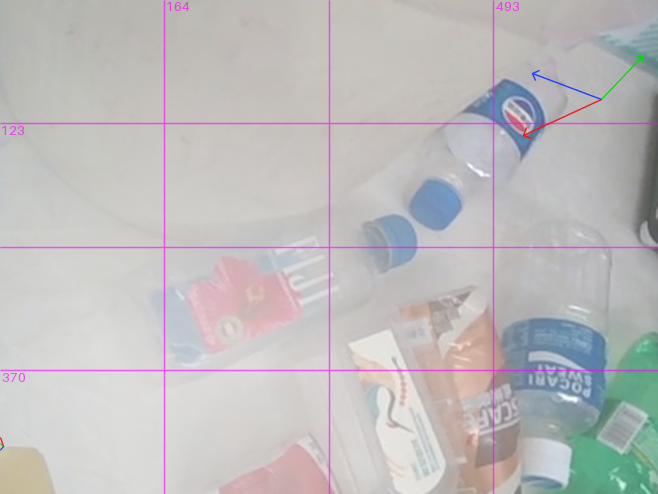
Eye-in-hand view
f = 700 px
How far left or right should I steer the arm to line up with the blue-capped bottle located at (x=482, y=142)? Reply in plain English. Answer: Just about 58mm right.
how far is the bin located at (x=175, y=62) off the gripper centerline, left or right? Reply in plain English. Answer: 74mm left, roughly.
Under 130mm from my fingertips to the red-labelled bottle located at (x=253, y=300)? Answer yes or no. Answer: no
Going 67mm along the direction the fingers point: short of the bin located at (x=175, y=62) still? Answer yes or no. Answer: yes
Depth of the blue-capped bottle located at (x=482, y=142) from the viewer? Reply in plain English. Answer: Maybe 446mm.
